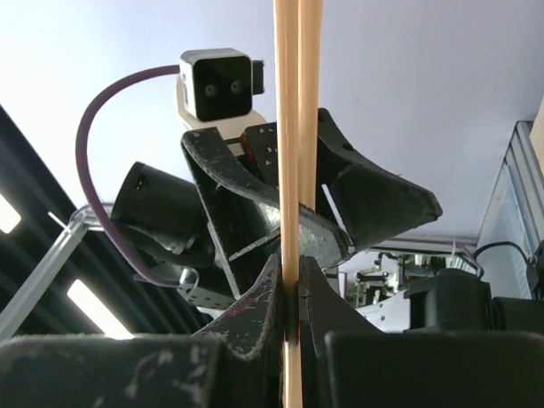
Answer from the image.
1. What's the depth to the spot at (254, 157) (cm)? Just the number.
24.2
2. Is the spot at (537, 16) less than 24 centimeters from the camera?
no
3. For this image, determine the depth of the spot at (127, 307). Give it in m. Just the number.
3.098
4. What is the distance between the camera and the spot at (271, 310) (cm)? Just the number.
8.9
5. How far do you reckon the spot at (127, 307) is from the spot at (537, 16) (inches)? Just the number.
126.1
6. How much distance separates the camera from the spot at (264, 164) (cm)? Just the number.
24.2
